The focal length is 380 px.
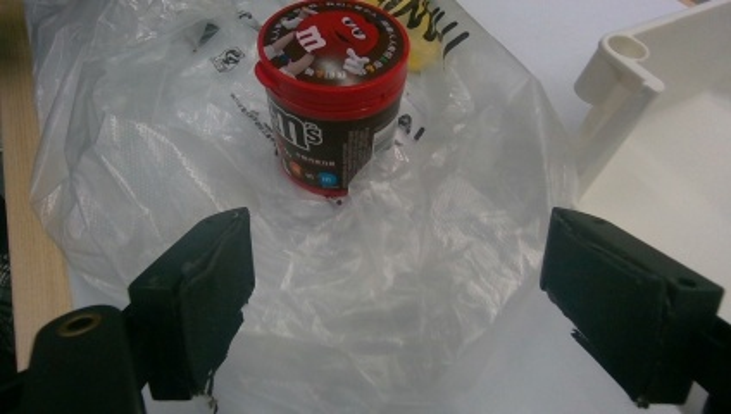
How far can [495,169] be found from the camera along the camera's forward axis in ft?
0.508

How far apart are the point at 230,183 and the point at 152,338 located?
0.104 meters

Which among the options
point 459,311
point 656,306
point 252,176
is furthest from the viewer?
point 252,176

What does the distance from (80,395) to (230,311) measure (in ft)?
0.108

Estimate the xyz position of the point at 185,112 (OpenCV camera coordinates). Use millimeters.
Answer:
(-103, -54, 215)

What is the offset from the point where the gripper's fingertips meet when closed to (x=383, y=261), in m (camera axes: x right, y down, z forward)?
(-0.001, 0.016, 0.041)

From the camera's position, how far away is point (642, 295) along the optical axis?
66 millimetres

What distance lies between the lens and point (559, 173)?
151 millimetres

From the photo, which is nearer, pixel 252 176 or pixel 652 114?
pixel 252 176

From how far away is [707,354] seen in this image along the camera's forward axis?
61 millimetres

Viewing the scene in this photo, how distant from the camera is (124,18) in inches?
8.25

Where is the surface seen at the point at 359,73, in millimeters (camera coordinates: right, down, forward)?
(-2, -51, 144)

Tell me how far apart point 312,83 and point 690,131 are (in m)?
0.253

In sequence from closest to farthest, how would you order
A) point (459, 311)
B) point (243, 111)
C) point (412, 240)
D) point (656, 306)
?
point (656, 306)
point (459, 311)
point (412, 240)
point (243, 111)

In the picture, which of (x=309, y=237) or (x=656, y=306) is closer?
(x=656, y=306)

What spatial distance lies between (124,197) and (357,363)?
10.8 cm

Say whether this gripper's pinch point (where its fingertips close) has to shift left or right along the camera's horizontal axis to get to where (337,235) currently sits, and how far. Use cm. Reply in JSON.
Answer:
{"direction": "left", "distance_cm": 2.1}

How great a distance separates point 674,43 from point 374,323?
0.200 meters

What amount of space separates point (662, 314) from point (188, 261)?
84 mm

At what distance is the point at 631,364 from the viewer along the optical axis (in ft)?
0.228

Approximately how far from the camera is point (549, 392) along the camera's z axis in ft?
0.514

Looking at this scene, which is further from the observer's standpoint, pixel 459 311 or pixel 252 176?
pixel 252 176

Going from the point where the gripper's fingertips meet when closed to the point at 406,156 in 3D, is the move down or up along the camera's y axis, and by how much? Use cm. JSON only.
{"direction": "up", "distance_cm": 3.1}

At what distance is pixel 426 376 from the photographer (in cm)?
12.5

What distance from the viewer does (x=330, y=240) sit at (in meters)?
0.164

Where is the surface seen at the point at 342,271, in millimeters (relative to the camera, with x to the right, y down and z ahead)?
(-9, 27, 156)

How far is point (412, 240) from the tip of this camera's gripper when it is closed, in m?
0.038
